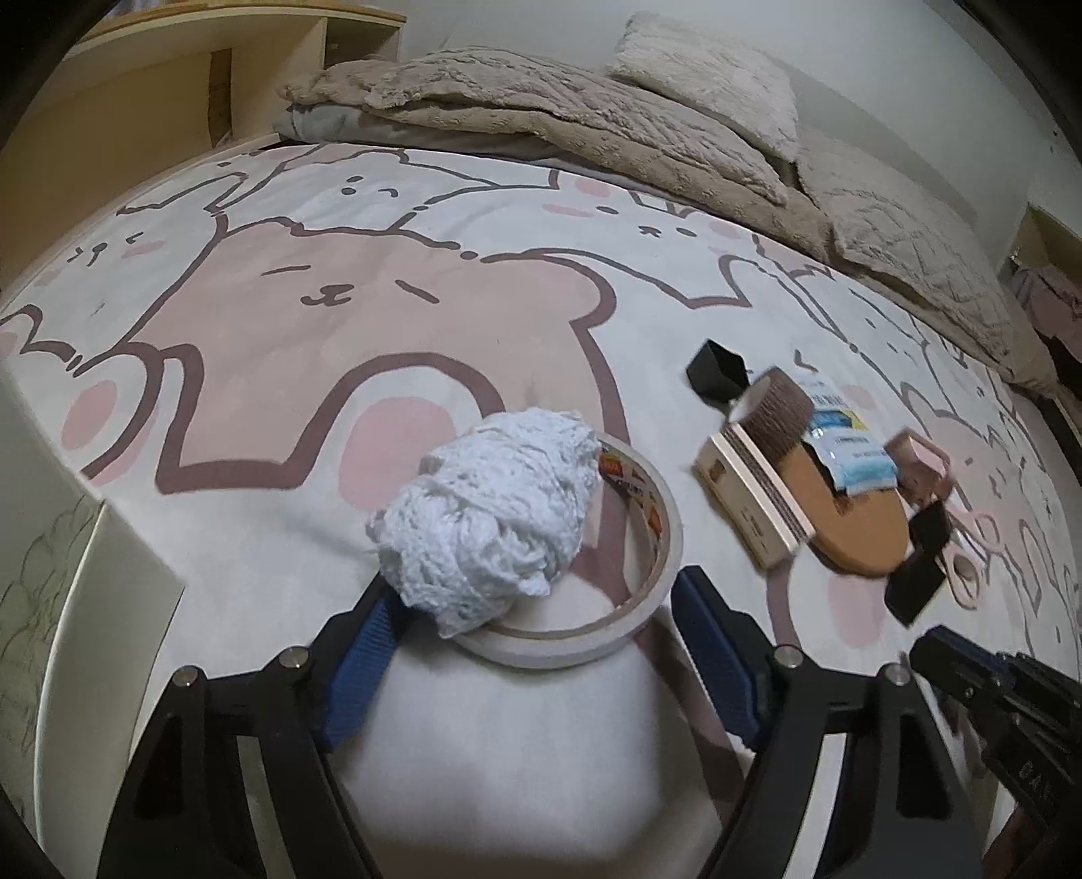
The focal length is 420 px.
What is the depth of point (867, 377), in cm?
25.9
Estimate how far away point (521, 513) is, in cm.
9.1
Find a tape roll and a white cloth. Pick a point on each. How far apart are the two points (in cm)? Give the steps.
Tape roll: at (775, 410), depth ~ 14.9 cm
White cloth: at (490, 520), depth ~ 8.8 cm
Difference in the image plane ~ 11.3 cm
Depth difference = 14.9 - 8.8 = 6.1 cm
Distance = sqrt(difference in the image plane**2 + depth difference**2) = sqrt(11.3**2 + 6.1**2) = 12.8 cm
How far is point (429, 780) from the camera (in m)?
0.080
